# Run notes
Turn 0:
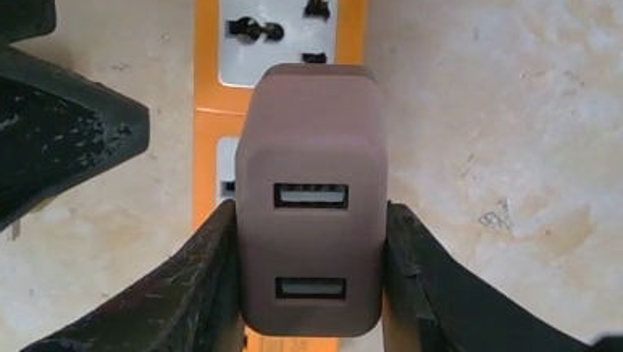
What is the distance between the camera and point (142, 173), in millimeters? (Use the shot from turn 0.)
252 mm

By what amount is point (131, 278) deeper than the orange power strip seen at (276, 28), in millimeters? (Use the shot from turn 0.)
73 mm

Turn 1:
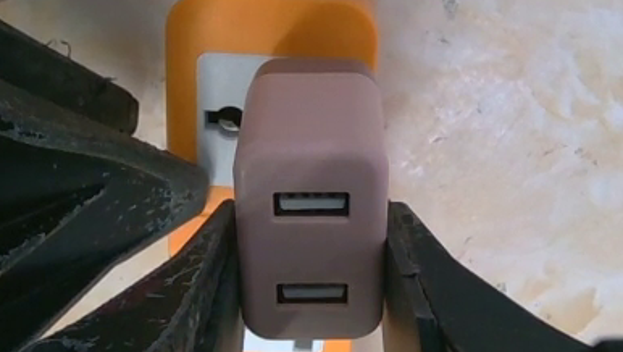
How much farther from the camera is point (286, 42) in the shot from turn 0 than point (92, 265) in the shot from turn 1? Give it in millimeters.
47 mm

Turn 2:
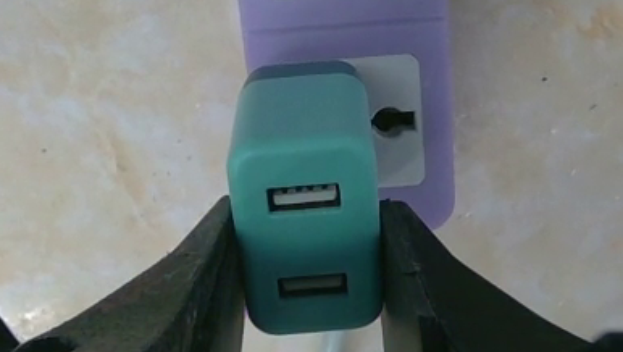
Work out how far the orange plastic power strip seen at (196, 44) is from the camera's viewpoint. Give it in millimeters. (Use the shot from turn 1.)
157 mm

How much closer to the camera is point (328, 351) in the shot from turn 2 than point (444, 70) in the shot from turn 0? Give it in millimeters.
153 mm

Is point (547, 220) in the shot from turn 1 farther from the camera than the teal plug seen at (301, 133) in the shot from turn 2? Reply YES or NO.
YES

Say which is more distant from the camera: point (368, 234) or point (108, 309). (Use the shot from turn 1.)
point (368, 234)

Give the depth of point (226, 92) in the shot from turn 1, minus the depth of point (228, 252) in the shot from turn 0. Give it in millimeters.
45 mm

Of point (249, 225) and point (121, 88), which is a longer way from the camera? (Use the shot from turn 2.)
point (121, 88)

